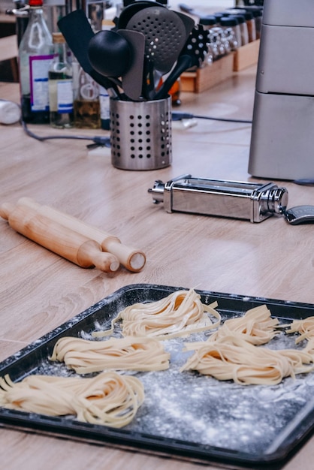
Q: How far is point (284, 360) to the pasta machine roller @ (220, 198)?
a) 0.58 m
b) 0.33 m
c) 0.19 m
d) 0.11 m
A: a)
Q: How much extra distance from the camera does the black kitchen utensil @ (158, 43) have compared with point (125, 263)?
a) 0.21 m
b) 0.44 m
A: b)
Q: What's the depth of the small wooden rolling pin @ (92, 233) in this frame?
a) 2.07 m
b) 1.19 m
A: a)
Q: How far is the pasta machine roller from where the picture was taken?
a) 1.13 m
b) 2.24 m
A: b)
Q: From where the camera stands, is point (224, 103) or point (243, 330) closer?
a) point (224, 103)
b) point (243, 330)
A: b)
